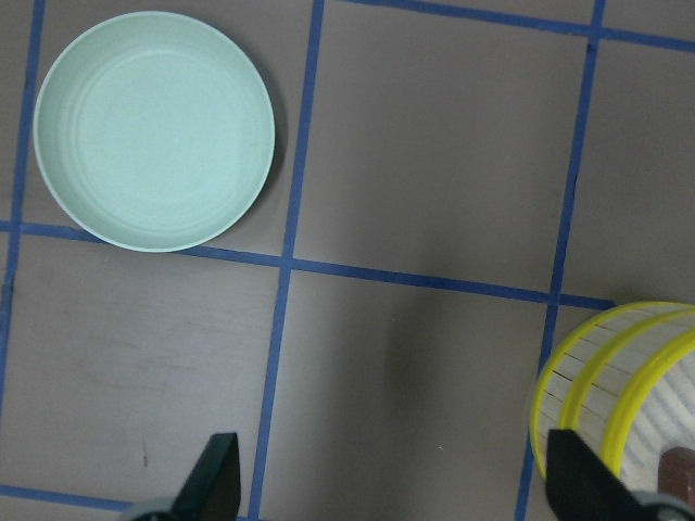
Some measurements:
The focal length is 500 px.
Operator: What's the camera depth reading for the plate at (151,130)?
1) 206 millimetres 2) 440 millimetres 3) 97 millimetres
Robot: 2
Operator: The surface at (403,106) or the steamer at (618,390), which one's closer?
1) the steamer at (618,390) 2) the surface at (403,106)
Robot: 1
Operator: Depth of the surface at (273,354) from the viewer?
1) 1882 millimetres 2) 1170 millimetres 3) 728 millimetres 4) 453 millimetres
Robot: 4
